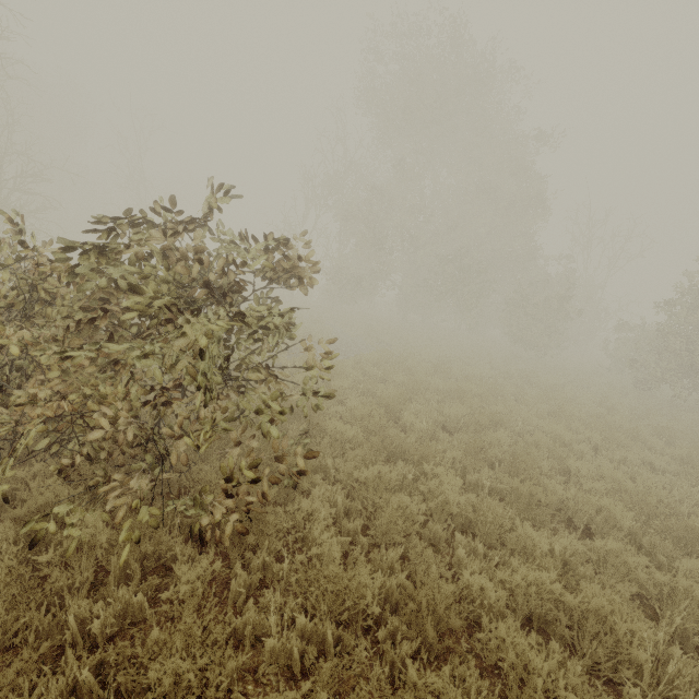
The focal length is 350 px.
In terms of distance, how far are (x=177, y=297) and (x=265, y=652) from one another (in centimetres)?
328

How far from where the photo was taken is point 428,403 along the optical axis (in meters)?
9.87

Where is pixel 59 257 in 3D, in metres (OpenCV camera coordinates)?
(-2.63, -0.84, 3.17)

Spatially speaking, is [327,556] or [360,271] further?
[360,271]

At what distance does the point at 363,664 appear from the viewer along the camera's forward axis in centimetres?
299

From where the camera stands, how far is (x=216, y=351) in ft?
11.4

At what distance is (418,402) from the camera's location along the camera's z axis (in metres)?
9.41

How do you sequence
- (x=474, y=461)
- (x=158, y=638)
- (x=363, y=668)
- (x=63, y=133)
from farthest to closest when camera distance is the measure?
(x=63, y=133), (x=474, y=461), (x=363, y=668), (x=158, y=638)

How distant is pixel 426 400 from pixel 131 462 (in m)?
7.24

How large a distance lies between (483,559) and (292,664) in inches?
104

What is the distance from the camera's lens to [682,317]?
552 inches

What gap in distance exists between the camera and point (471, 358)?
15.7 meters

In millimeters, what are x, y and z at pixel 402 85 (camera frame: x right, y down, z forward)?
(3292, -16391, 21719)

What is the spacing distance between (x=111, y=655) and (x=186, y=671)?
0.61 meters

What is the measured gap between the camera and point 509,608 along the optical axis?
3.74 m

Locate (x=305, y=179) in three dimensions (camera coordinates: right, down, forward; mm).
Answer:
(-3140, -12057, 24812)

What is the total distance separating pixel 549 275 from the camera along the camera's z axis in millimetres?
23562

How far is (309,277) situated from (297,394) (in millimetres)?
1503

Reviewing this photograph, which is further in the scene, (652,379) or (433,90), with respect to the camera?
(433,90)

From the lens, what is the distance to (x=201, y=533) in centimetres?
352

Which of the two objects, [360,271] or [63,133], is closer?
[360,271]

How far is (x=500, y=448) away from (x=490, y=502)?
8.65 ft

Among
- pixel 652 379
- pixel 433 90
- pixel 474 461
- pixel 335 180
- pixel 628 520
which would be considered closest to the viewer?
pixel 628 520
